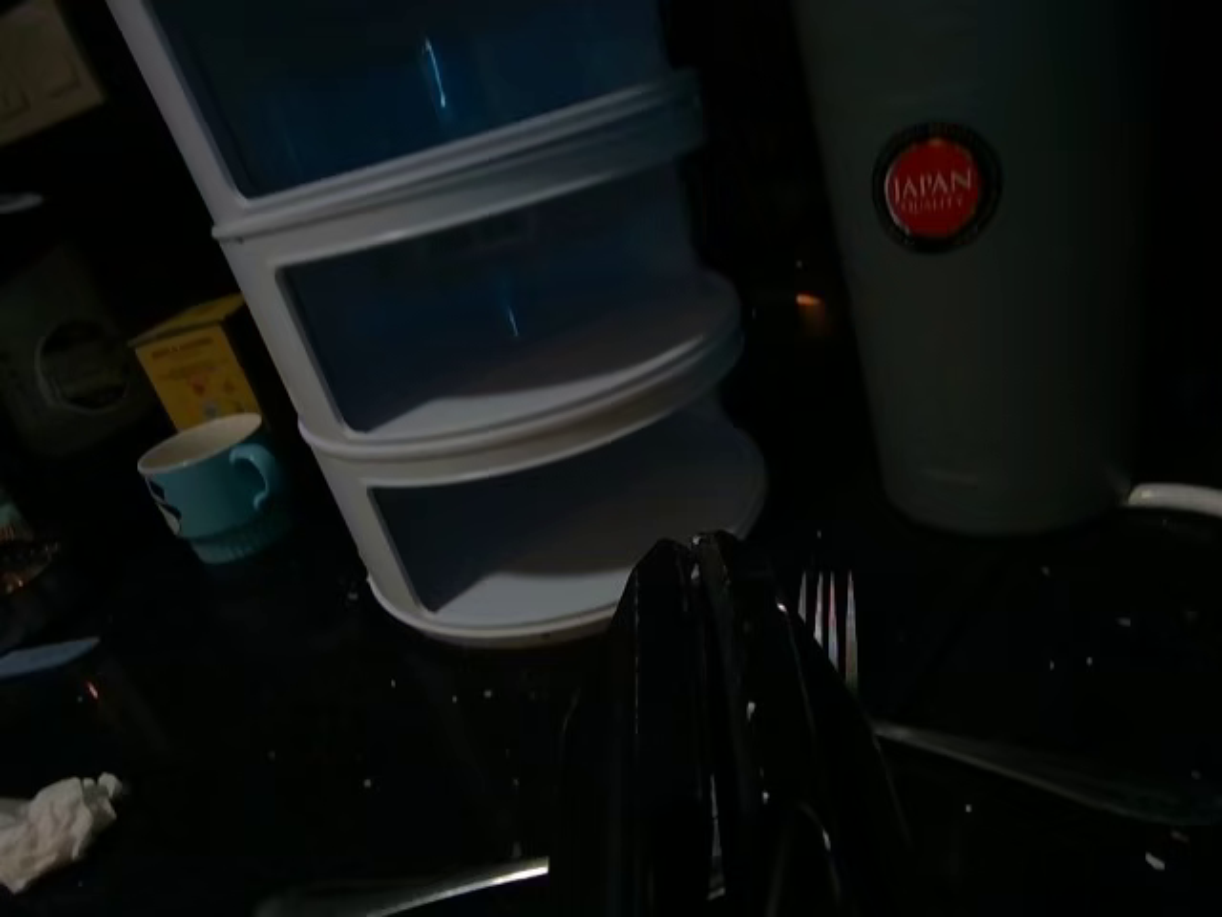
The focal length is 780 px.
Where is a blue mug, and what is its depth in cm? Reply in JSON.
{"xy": [212, 486], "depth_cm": 48.9}
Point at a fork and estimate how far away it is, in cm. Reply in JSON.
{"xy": [831, 618], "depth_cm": 30.5}
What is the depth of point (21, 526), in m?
0.53
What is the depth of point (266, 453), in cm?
49.3
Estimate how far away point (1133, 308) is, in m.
0.31
